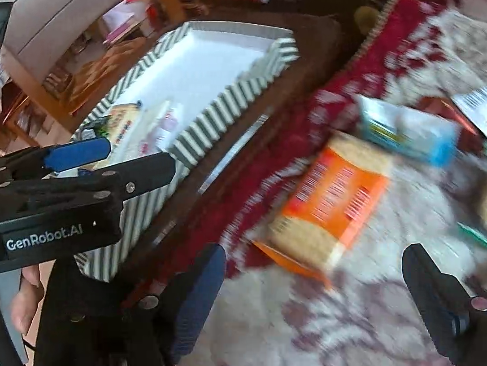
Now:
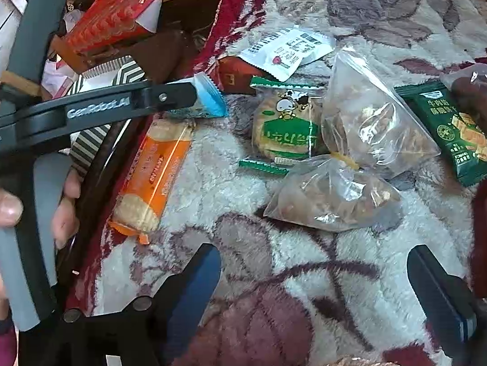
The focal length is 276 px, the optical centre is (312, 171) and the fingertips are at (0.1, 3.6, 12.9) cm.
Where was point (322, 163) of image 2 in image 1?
out of view
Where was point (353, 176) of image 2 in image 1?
out of view
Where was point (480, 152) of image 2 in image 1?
out of view
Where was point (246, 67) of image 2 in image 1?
[465, 121]
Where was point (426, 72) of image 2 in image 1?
out of view
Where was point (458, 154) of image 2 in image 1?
out of view
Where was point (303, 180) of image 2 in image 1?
out of view
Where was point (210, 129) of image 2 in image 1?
[413, 172]
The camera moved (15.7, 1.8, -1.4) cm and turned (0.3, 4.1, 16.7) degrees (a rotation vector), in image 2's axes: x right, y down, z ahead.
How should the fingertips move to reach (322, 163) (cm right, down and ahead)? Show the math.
In image 1: out of view, so can't triangulate
Estimated depth: about 15.9 cm
Right of the camera = (x - centre x) * depth / focal length = (322 - 312) * 15.9 / 276 = 0.6 cm
Down from the camera = (y - centre y) * depth / focal length = (163 - 171) * 15.9 / 276 = -0.5 cm
From the fingertips = (right, down, depth) - fingertips = (0.6, -0.5, 15.9) - (0.1, 3.6, 12.9) = (0.5, -4.1, 3.0) cm
Between the fingers? no
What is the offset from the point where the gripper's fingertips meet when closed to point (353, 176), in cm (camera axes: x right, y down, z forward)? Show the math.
In image 1: out of view, so can't triangulate
Estimated depth: about 15.5 cm
Right of the camera = (x - centre x) * depth / focal length = (353 - 312) * 15.5 / 276 = 2.3 cm
Down from the camera = (y - centre y) * depth / focal length = (176 - 171) * 15.5 / 276 = 0.3 cm
From the fingertips = (right, down, depth) - fingertips = (2.3, 0.3, 15.5) - (0.1, 3.6, 12.9) = (2.2, -3.3, 2.6) cm
Between the fingers? no
